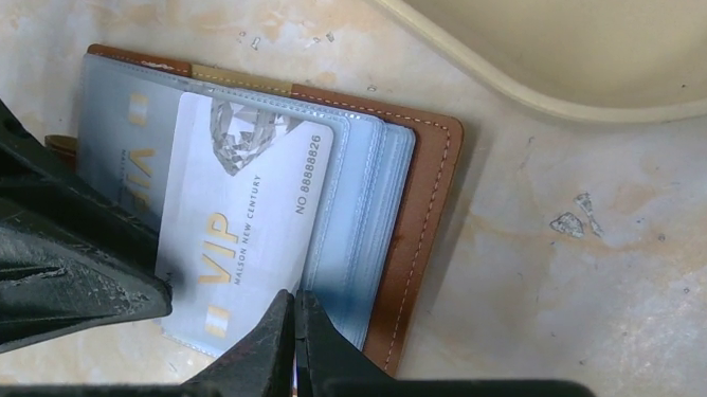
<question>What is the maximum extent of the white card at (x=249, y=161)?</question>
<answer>Along its longest axis, the white card at (x=249, y=161) measures 8.9 cm.</answer>
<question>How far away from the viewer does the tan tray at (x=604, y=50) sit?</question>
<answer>The tan tray at (x=604, y=50) has a depth from the camera of 11.1 cm.</answer>
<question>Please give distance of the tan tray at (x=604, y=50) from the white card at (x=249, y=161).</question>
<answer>The straight-line distance between the tan tray at (x=604, y=50) and the white card at (x=249, y=161) is 10.1 cm.</answer>
